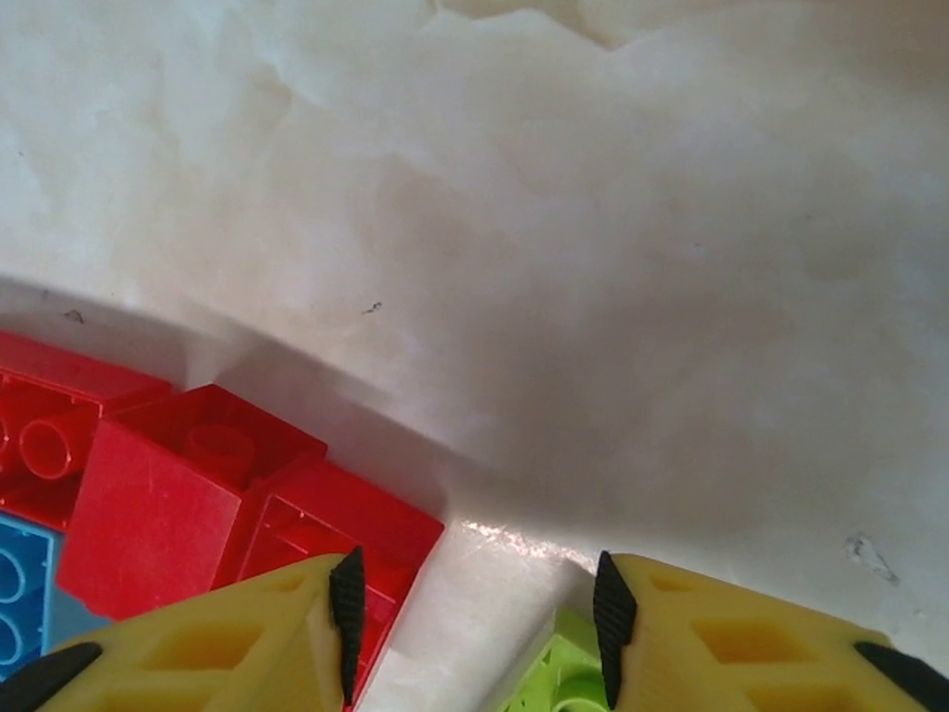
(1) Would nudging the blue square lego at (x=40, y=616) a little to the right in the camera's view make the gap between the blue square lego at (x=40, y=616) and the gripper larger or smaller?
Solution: Smaller
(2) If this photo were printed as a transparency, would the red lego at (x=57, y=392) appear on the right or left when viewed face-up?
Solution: Left
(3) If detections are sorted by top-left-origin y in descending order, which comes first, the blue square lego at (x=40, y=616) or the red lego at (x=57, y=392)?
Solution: The blue square lego
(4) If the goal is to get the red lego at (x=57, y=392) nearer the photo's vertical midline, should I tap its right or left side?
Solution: Left
